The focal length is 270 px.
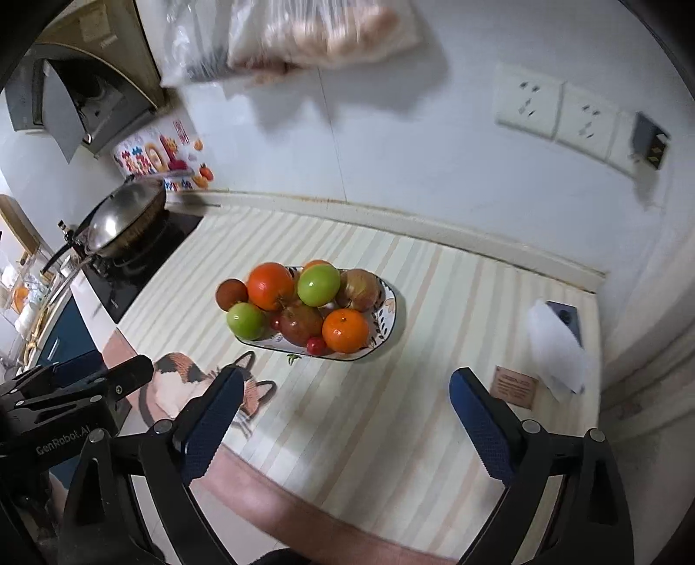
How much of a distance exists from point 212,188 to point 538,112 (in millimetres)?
799

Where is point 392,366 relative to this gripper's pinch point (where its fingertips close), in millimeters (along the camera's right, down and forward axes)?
(64, 61, 229)

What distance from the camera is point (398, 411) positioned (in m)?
0.32

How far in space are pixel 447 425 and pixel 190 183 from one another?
0.92 m

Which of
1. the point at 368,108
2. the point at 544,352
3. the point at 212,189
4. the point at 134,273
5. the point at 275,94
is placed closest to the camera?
the point at 544,352

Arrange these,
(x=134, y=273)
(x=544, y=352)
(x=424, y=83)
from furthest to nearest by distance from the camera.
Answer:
(x=134, y=273), (x=544, y=352), (x=424, y=83)

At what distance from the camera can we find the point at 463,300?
0.40 metres

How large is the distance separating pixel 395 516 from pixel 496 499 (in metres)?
0.13

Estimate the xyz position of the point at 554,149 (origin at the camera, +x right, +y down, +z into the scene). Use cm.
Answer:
(28.4, -19.8, 24.0)

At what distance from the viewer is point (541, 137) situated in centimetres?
24.0

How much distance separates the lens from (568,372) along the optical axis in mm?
267

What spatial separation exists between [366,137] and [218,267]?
40.2cm

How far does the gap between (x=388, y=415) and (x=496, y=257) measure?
33.5cm

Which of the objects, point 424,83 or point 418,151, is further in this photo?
point 418,151

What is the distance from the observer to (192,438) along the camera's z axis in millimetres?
69

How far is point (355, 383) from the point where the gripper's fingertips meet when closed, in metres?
0.24

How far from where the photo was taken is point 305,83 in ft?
1.08

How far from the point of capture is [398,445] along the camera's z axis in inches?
11.50

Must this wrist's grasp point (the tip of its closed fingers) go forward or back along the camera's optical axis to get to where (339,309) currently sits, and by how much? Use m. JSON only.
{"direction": "forward", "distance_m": 0.238}

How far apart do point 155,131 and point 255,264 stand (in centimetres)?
59.3

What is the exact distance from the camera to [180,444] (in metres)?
0.06

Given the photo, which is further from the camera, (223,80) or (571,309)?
(571,309)

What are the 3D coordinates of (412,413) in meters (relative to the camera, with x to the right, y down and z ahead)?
(0.086, 0.151, 0.314)

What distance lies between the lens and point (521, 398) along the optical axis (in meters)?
0.29

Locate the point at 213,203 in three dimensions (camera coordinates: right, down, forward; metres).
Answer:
(-0.405, -0.280, 0.717)

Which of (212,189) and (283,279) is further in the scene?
(212,189)

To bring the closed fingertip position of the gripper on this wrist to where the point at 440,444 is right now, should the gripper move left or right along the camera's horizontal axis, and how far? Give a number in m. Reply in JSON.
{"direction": "right", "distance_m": 0.118}
